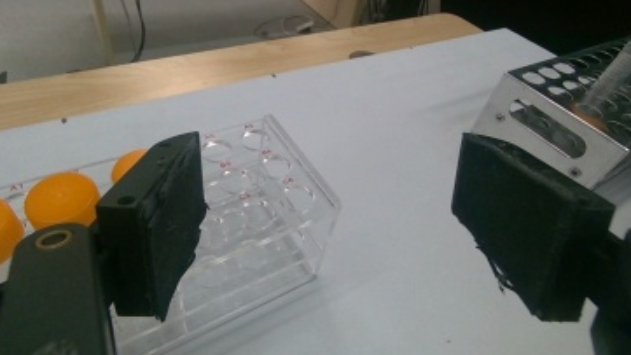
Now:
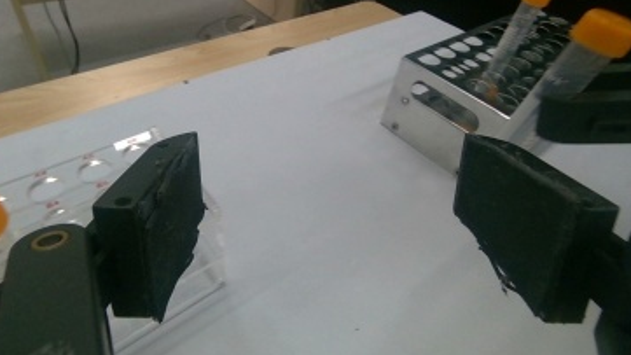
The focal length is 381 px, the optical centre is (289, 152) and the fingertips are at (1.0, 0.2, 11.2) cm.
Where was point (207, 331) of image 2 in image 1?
[300, 321]
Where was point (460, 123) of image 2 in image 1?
[561, 146]
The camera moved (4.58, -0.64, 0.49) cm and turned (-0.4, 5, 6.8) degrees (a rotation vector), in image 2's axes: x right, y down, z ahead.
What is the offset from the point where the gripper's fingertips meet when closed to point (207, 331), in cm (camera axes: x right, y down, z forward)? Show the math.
Match in image 1: (300, 321)
Lens distortion: small
With the camera's turn undone = (300, 321) rotated by (0.4, -5, -6.8) degrees = (287, 317)
Disparity in x = 287 - 207 = 80 px
Pixels from centre = 287 - 289 = -2 px
Depth = (focal length * move right - pixels from centre * move ahead) / disparity = (381 * 4.58 - (-2) * 0.49) / 80 = (1744.98 - (-0.98)) / 80 = 1745.96 / 80 = 21.8 cm
Right of the camera = (x - centre x) * depth / focal length = (207 - 289) * 21.8 / 381 = -4.7 cm
Down from the camera = (y - centre y) * depth / focal length = (331 - 152) * 21.8 / 381 = 10.2 cm
From the fingertips = (right, down, depth) - fingertips = (-4.7, 10.2, 21.8) - (1.0, 0.2, 11.2) = (-5.7, 10.0, 10.6) cm
Would closing now pinch that exact spot? no
